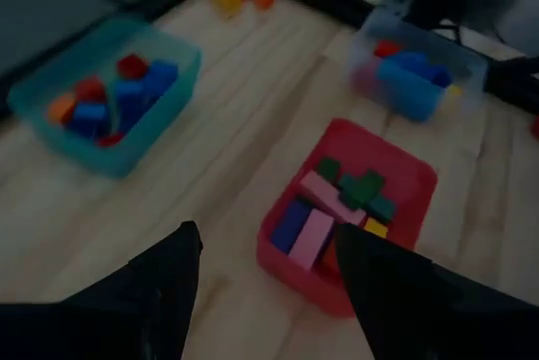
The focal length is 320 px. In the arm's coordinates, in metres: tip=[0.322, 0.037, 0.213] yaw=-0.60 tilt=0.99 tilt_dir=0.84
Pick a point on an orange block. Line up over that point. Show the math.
Orange block: pixel (63, 105)
Spot straight below the gripper: (209, 347)
Offset right in the picture: about -0.178 m
Offset up in the picture: about 0.226 m
Picture right, in the arm's axes = (cos(yaw), sin(yaw)) = (cos(-0.60), sin(-0.60)) = (0.825, -0.565)
Picture up, in the arm's axes = (-sin(yaw), cos(yaw)) = (0.565, 0.825)
Move = offset right * picture right + offset up * picture up = -0.178 * (0.825, -0.565) + 0.226 * (0.565, 0.825) = (-0.019, 0.287) m
New position = tip + move = (0.322, 0.037) + (-0.019, 0.287) = (0.303, 0.324) m
Distance to move = sqrt((-0.019)^2 + 0.287^2) = 0.288 m
Lined up already (within 0.02 m)? 0.288 >= 0.02, so no
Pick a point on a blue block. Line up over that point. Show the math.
Blue block: pixel (297, 210)
Spot straight below the gripper: (209, 347)
Offset right in the picture: about 0.084 m
Offset up in the picture: about 0.129 m
Picture right, in the arm's axes = (cos(yaw), sin(yaw)) = (cos(-0.60), sin(-0.60)) = (0.825, -0.565)
Picture up, in the arm's axes = (-sin(yaw), cos(yaw)) = (0.565, 0.825)
Move = offset right * picture right + offset up * picture up = 0.084 * (0.825, -0.565) + 0.129 * (0.565, 0.825) = (0.142, 0.059) m
New position = tip + move = (0.322, 0.037) + (0.142, 0.059) = (0.464, 0.096) m
Distance to move = sqrt(0.142^2 + 0.059^2) = 0.154 m
Lined up already (within 0.02 m)? 0.154 >= 0.02, so no
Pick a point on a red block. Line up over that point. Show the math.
Red block: pixel (90, 88)
Spot straight below the gripper: (209, 347)
Offset right in the picture: about -0.156 m
Offset up in the picture: about 0.255 m
Picture right, in the arm's axes = (cos(yaw), sin(yaw)) = (cos(-0.60), sin(-0.60)) = (0.825, -0.565)
Picture up, in the arm's axes = (-sin(yaw), cos(yaw)) = (0.565, 0.825)
Move = offset right * picture right + offset up * picture up = -0.156 * (0.825, -0.565) + 0.255 * (0.565, 0.825) = (0.015, 0.299) m
New position = tip + move = (0.322, 0.037) + (0.015, 0.299) = (0.337, 0.336) m
Distance to move = sqrt(0.015^2 + 0.299^2) = 0.299 m
Lined up already (within 0.02 m)? 0.299 >= 0.02, so no
